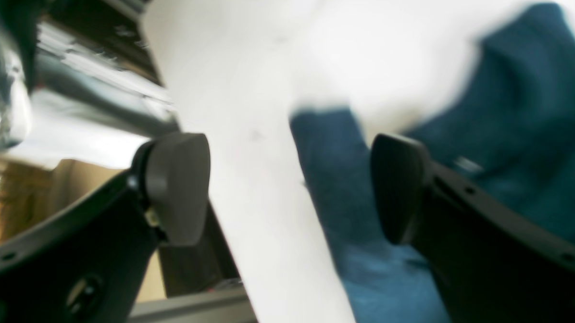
Operator: Is the surface at x=53, y=129 in front of the t-shirt located at x=518, y=103, as seen from the camera? Return a boolean.
Robot: false
Operator: What's the range from the camera to the surface at x=532, y=63? Measure in cm. No need to be exact. Just the number.
Robot: 18
Operator: What distance is the surface at x=330, y=215 from the camera at? Measure in cm. No need to be exact. Just the number.
Robot: 24
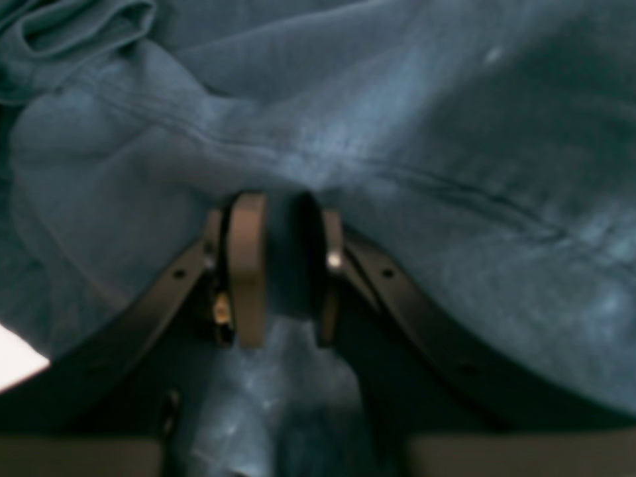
Operator: What's the range from the camera to the t-shirt located at x=456, y=166? Measure in cm. No need to be exact. Just the number.
Robot: 11
Operator: What distance is the surface at x=499, y=281 from the camera at? Measure in cm. No need to be exact. Just the number.
Robot: 10
